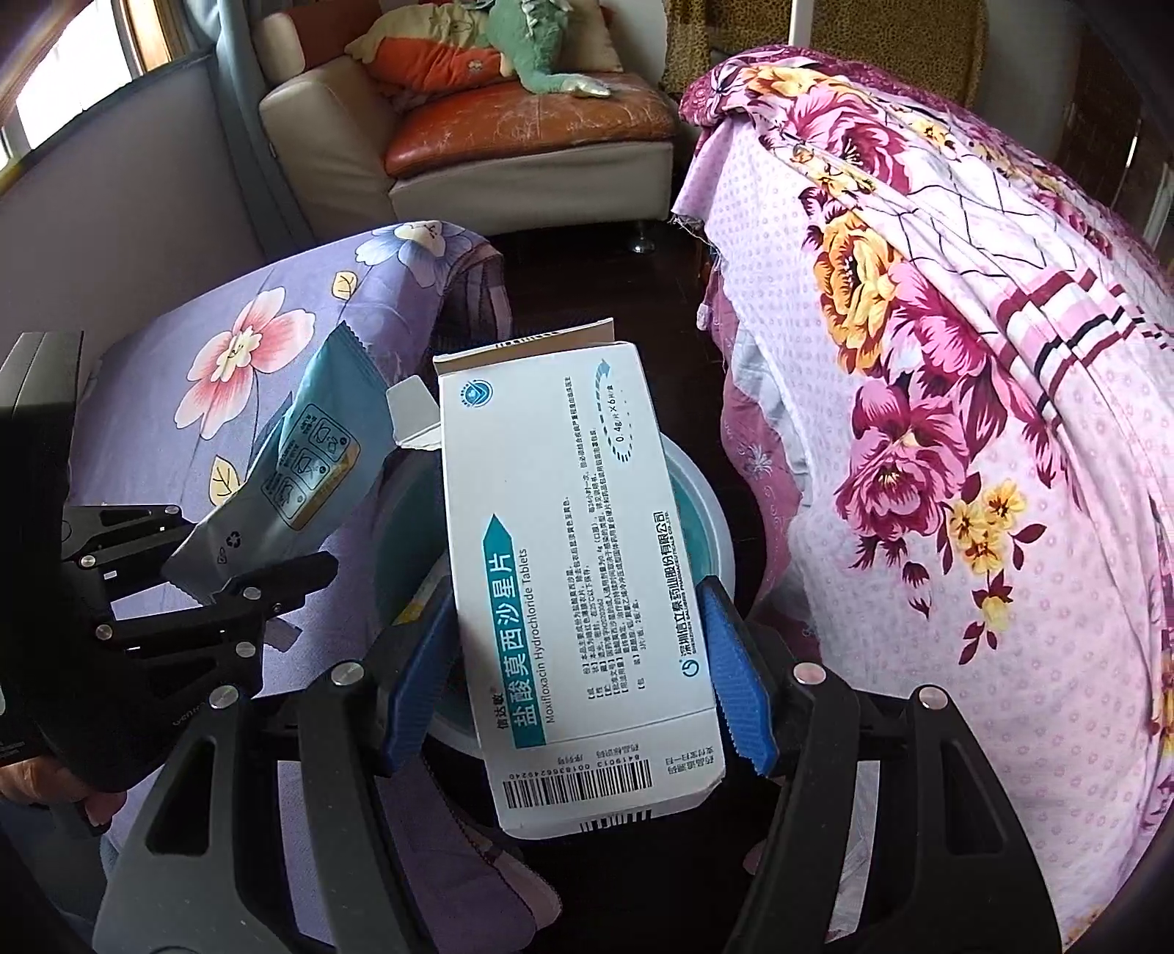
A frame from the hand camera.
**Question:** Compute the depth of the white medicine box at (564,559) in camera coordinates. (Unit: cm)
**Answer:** 10.9

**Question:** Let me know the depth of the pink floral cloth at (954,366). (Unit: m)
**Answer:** 0.185

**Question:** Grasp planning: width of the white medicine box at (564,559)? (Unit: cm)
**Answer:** 5.9

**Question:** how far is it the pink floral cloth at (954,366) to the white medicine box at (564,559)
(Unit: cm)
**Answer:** 24.2

